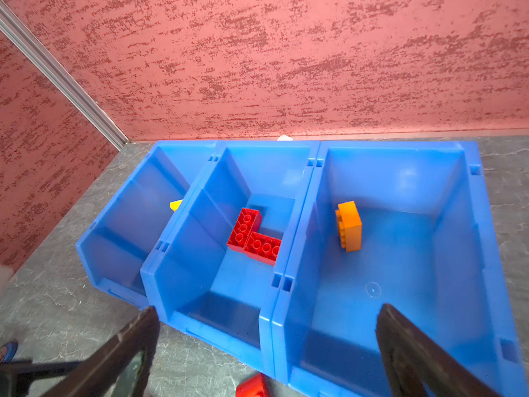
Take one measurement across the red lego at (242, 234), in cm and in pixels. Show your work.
Actual size ≈ 6.6 cm
Edges: (236, 250), (254, 209)
Apparent size = sqrt((254 - 236)^2 + (250 - 209)^2) = 45 px
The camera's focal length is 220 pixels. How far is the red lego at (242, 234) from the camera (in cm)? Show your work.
Depth = focal length * actual size / apparent size = 220 * 6.6 / 45 = 32.3 cm
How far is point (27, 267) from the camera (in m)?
0.501
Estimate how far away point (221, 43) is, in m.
0.396
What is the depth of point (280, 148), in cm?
30.3
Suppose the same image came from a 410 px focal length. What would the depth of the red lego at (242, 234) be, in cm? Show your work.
Depth = focal length * actual size / apparent size = 410 * 6.6 / 45 = 60.1 cm
